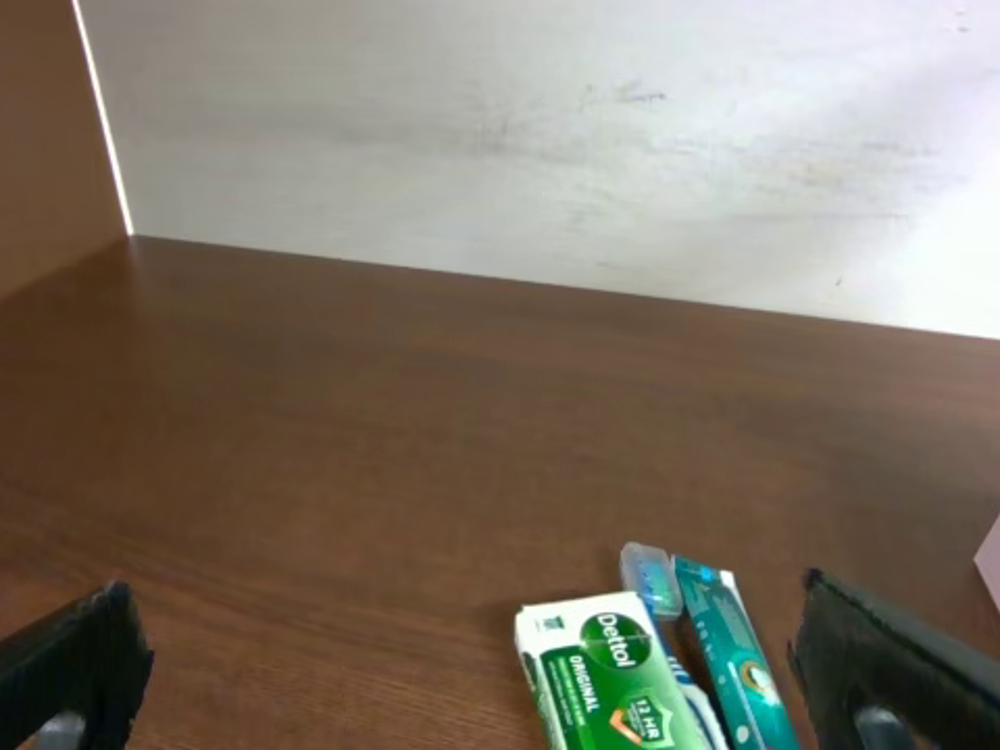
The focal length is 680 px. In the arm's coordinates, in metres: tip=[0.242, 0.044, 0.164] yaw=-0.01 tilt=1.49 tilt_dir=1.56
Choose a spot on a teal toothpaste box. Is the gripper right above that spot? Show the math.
Teal toothpaste box: at (755, 715)
Where the gripper would land: below the image
Error right in the image ≈ 0.107 m
Error up in the image ≈ 0.084 m
Image right, in the arm's axes = (cos(yaw), sin(yaw)) = (cos(-0.01), sin(-0.01)) = (1.000, -0.010)
Image up, in the arm's axes = (-sin(yaw), cos(yaw)) = (0.010, 1.000)
Move = error right × image right + error up × image up = 0.107 × (1.000, -0.010) + 0.084 × (0.010, 1.000) = (0.108, 0.083) m
Goal = tip + move = (0.242, 0.044) + (0.108, 0.083) = (0.350, 0.127) m
Length of the move = √(0.108² + 0.083²) = 0.136 m
Lined up (within 0.02 m)? 0.136 ≥ 0.02, so no
